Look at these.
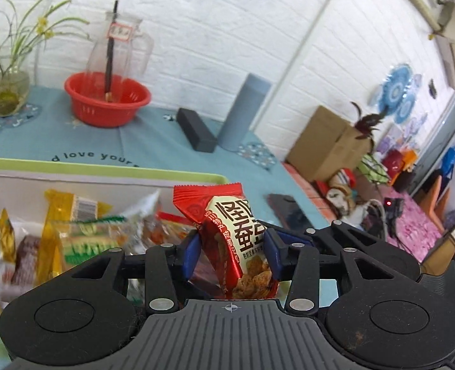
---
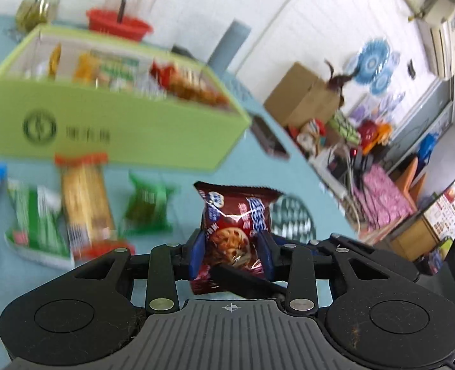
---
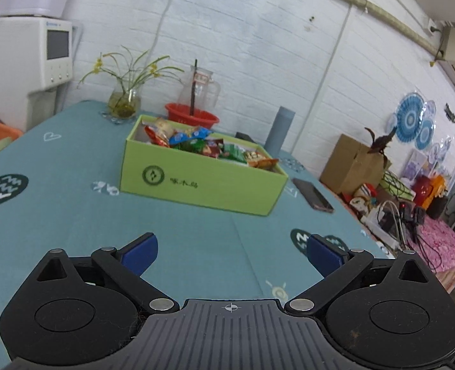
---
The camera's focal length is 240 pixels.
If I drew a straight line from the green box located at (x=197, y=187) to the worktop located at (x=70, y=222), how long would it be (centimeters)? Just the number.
20.9
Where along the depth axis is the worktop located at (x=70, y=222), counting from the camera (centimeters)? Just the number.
26.2
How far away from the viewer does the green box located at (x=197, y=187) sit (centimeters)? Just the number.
38.9
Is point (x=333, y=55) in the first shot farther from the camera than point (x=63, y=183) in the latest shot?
Yes
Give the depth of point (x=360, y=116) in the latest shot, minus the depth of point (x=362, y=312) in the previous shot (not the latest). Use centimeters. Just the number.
93.9
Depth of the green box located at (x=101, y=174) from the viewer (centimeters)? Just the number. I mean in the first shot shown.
20.9
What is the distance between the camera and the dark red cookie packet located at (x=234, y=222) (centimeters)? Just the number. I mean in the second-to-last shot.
14.9
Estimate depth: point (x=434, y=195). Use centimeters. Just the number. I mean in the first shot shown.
194.3
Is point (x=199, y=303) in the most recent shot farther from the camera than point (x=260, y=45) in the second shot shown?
No
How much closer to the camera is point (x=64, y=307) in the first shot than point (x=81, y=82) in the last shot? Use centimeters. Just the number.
65.0
